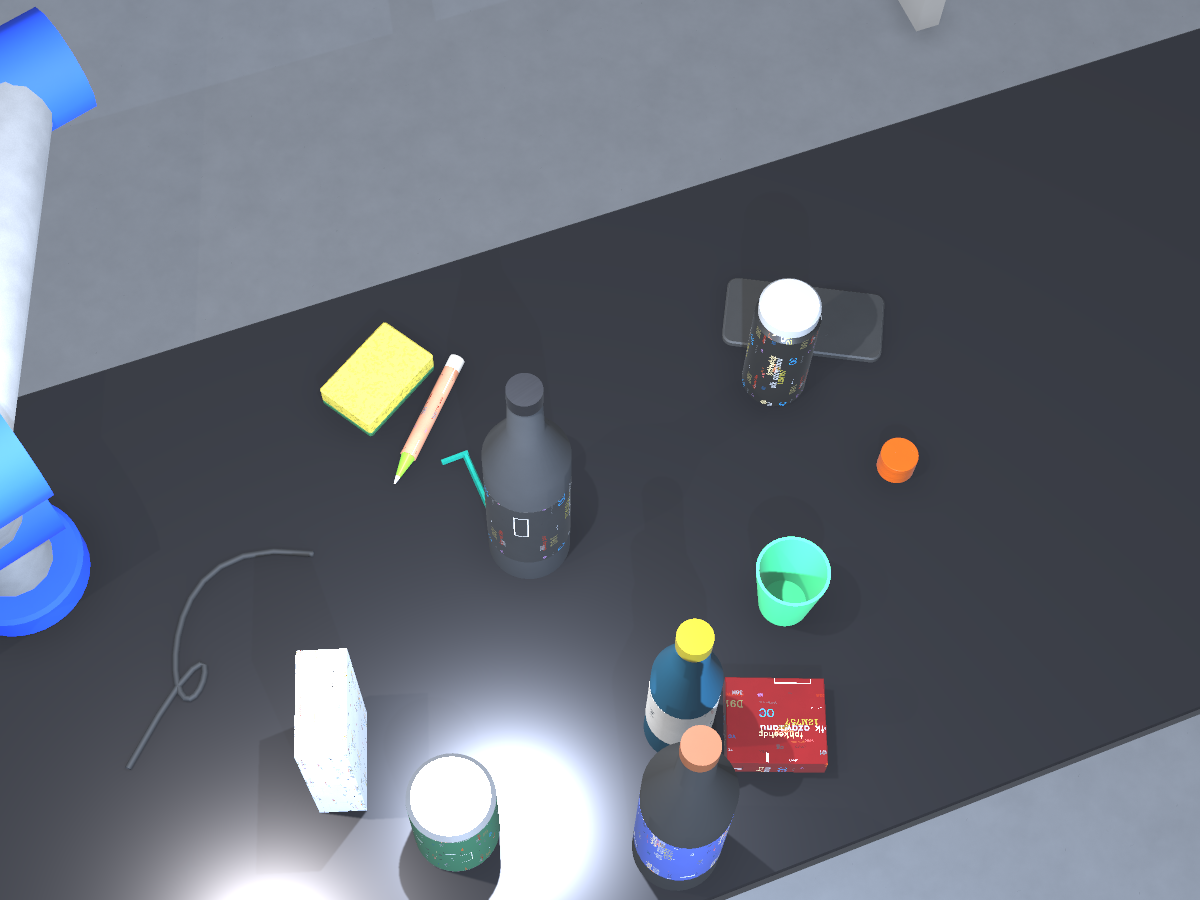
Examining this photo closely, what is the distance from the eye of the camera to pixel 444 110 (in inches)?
106.35

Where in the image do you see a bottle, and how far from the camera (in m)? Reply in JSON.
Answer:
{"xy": [527, 484], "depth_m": 1.470}

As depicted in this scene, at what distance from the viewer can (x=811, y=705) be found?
1.567 meters

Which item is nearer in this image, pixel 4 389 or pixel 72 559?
pixel 4 389

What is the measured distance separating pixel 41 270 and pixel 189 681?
115.9cm

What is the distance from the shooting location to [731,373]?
1745 mm

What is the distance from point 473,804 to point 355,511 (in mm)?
350

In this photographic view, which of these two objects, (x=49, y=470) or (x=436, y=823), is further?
(x=49, y=470)

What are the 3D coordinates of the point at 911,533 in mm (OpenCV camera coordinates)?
(294, 79, 1673)

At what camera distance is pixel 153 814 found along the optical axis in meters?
1.540

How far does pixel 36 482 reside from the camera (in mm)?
1264

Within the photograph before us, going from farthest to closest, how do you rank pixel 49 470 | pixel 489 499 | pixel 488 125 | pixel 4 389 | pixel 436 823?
pixel 488 125 > pixel 49 470 > pixel 489 499 > pixel 436 823 > pixel 4 389

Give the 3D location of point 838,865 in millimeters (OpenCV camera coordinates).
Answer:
(296, 516, 2207)

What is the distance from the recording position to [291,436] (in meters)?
1.704

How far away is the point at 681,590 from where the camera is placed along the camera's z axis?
1.643 metres

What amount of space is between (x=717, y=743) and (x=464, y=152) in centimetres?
157.3

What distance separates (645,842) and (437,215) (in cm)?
138.4

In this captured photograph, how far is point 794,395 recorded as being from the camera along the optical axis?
5.627ft
